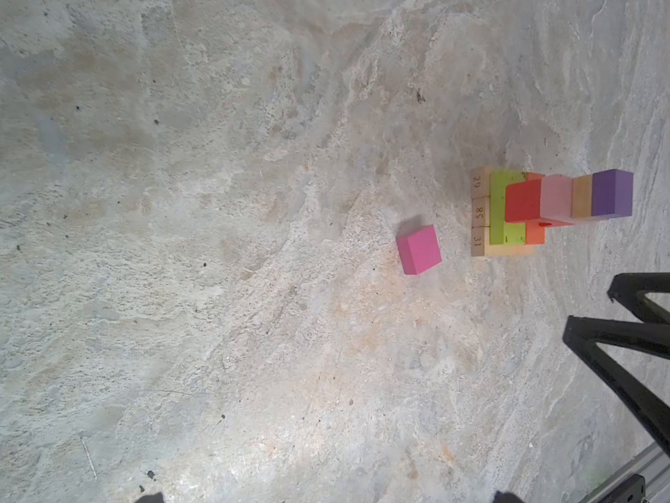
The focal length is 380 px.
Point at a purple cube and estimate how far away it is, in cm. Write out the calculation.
Location: (612, 184)
Opposite edges: (612, 170), (612, 217)
Size in pixels = 217 - 170 = 47 px
Physical size: about 3.2 cm
Depth = focal length * physical size / size in pixels = 380 * 3.2 / 47 = 25.9 cm
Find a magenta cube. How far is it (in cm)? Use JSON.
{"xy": [420, 252], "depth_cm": 30.1}
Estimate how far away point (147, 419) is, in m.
0.222
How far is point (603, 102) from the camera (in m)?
0.453
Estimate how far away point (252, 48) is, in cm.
24.1
